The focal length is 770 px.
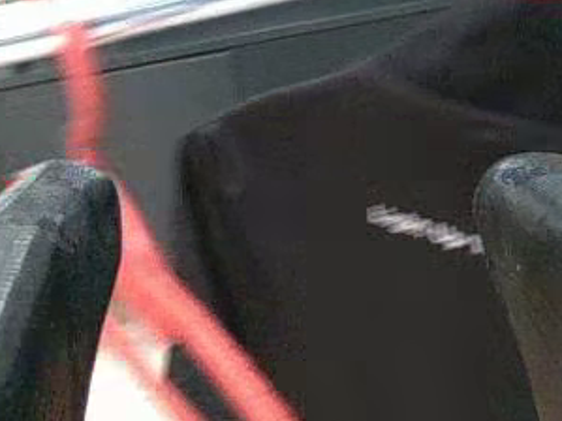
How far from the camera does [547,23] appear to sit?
0.272m

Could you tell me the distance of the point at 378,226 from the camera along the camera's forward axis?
370 mm

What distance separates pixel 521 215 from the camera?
90mm

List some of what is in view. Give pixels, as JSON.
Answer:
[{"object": "red hanger", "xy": [209, 358]}]

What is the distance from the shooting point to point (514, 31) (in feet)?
0.920

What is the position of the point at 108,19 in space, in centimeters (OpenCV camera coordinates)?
(-6.3, -7.0, 27.2)

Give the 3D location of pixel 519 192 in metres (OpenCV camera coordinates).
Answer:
(0.029, -0.002, 0.093)

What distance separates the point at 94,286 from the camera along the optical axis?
0.291ft

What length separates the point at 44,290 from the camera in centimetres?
6.9

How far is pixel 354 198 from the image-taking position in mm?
375

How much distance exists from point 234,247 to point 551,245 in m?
0.355

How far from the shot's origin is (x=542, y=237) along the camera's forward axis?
3.35 inches
